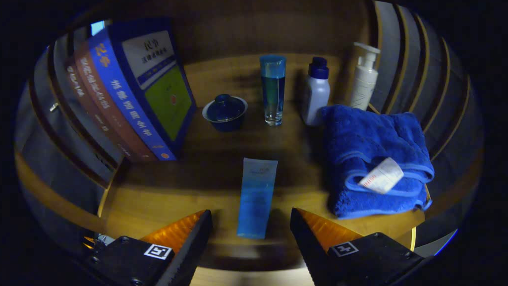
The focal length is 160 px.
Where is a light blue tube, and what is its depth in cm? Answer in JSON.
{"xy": [254, 197], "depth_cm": 18.7}
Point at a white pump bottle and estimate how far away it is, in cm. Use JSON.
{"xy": [365, 78], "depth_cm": 19.3}
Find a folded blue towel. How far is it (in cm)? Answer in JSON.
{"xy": [373, 158], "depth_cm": 12.6}
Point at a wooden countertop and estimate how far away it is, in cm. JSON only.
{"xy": [153, 201], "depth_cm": 19.0}
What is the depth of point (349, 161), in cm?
12.8
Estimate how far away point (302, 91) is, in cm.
30.8
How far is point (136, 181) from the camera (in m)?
0.215
